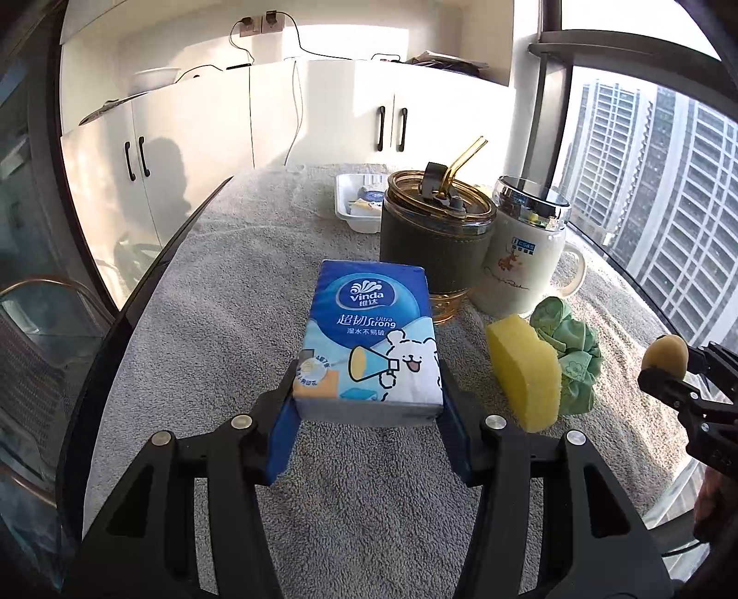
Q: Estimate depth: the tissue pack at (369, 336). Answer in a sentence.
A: The tissue pack at (369, 336) sits 4.1 inches from the camera.
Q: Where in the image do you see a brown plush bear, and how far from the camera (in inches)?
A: This photo doesn't show any brown plush bear.
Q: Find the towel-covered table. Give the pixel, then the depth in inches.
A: (221, 322), 8.9 inches
